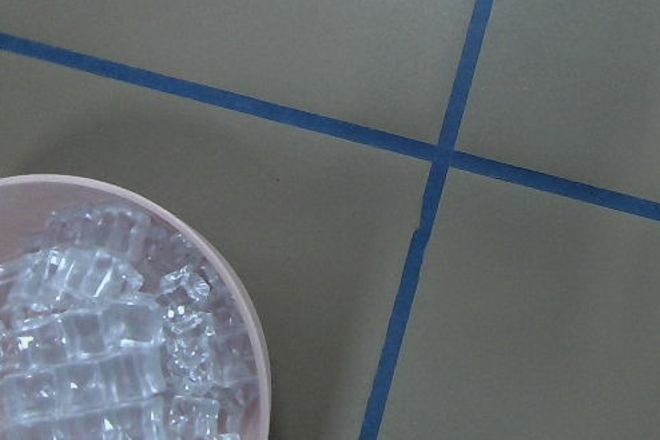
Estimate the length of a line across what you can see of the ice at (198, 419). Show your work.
True size ~ 2.3 cm
Edges: (168, 416), (216, 421)
Size in the image = sqrt((216 - 168)**2 + (421 - 416)**2) = 48 px
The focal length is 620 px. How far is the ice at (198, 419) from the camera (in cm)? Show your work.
Depth = focal length * true size / size in the image = 620 * 2.3 / 48 = 29.7 cm
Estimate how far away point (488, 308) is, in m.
0.354
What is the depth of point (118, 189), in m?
0.266
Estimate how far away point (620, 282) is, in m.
0.353
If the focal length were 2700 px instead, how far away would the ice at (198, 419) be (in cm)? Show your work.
Depth = focal length * true size / size in the image = 2700 * 2.3 / 48 = 129.4 cm
